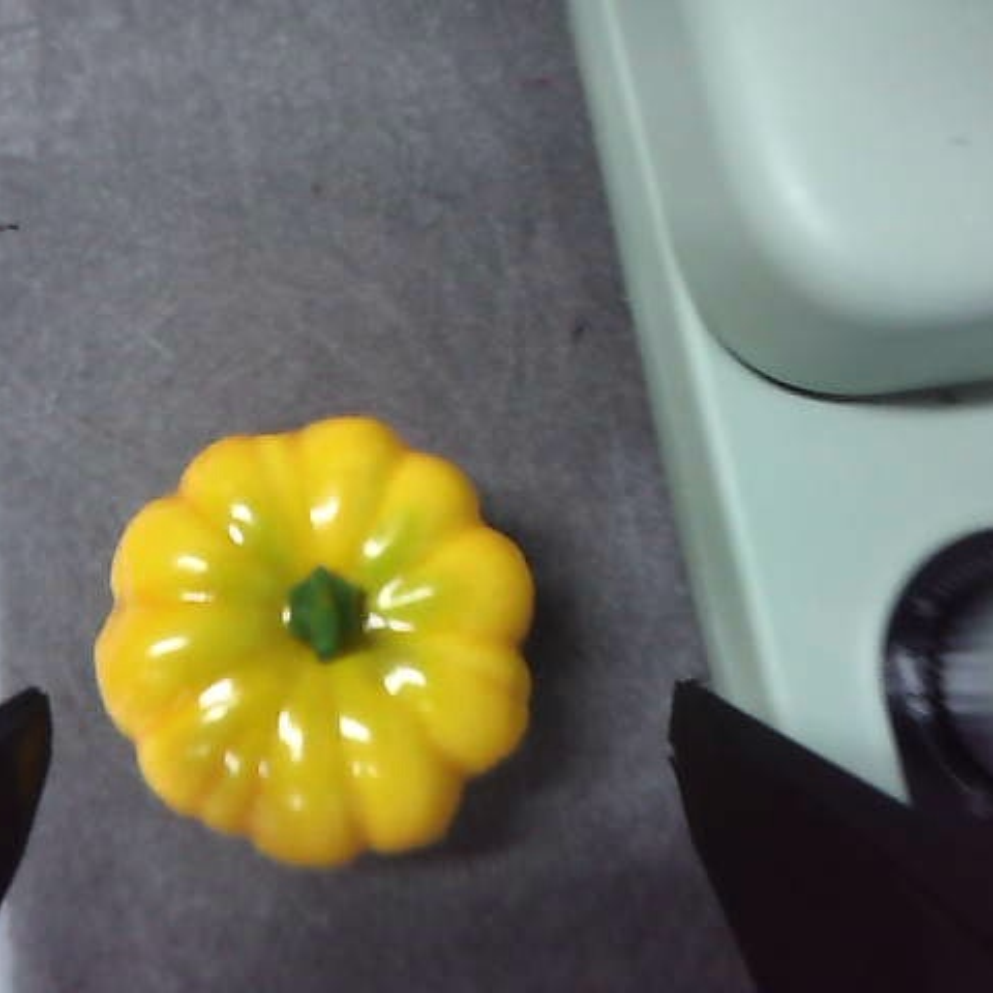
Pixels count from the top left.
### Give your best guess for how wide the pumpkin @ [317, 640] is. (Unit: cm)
7 cm

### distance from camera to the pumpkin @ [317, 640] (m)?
0.15 m

